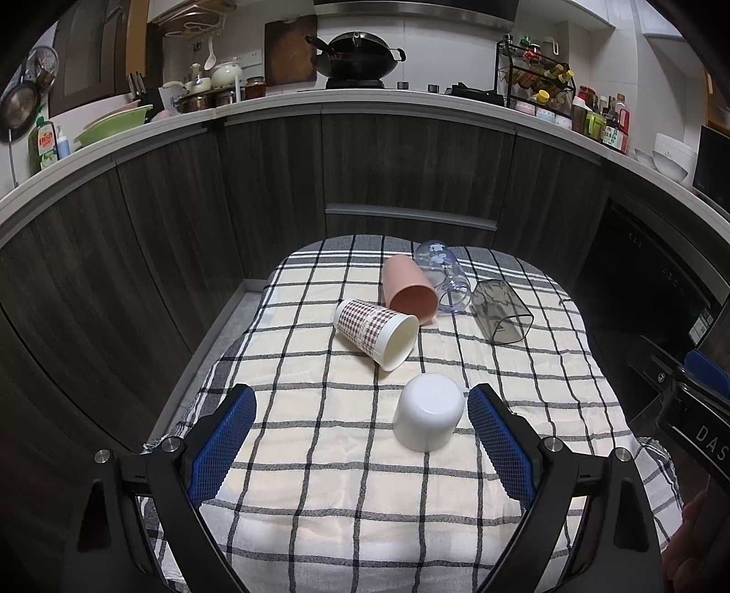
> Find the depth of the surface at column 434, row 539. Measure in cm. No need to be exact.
19 centimetres.
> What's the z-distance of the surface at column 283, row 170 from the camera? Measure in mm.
Its depth is about 835 millimetres.
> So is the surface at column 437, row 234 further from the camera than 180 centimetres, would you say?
Nope
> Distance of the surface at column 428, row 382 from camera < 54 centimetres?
Yep
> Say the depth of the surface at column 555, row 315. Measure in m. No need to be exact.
Looks like 0.43 metres.
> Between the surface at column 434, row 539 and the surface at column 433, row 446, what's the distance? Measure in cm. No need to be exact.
Approximately 10 centimetres.
